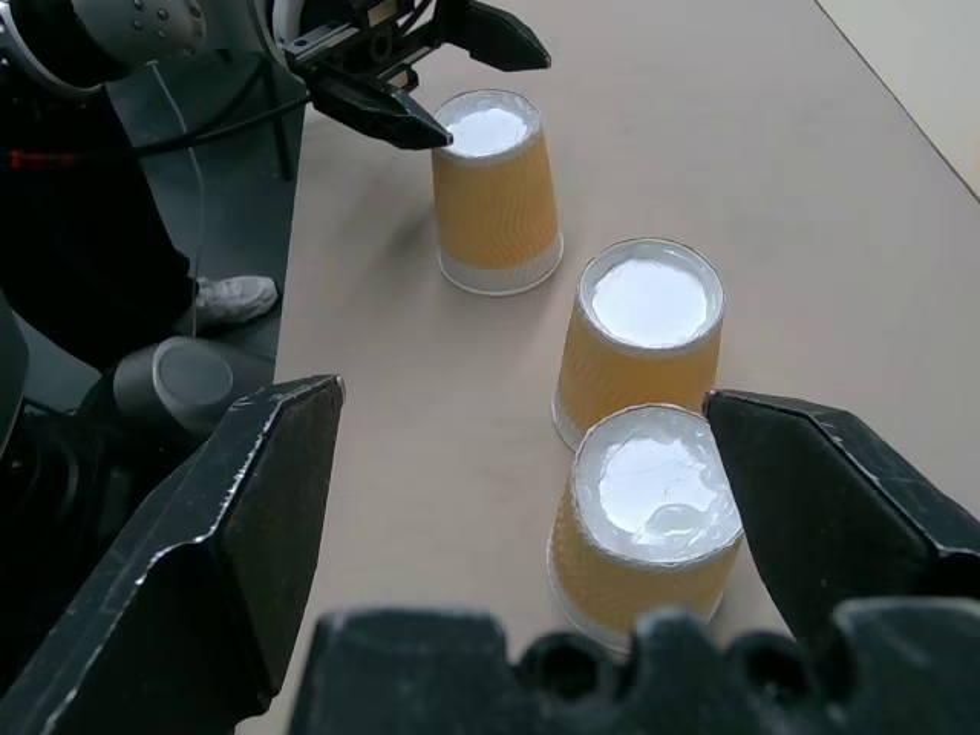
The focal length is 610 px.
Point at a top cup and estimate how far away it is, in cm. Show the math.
Pixel: (645, 328)
Opposite edges: (568, 334), (715, 365)
Span in pixels = sqrt((715 - 568)^2 + (365 - 334)^2) = 150 px
True span ≈ 5.4 cm
Distance from the camera = focal length * true span / span in pixels = 610 * 5.4 / 150 = 22.0 cm
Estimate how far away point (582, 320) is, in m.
0.218
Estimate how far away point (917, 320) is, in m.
0.289
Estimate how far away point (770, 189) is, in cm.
35.1
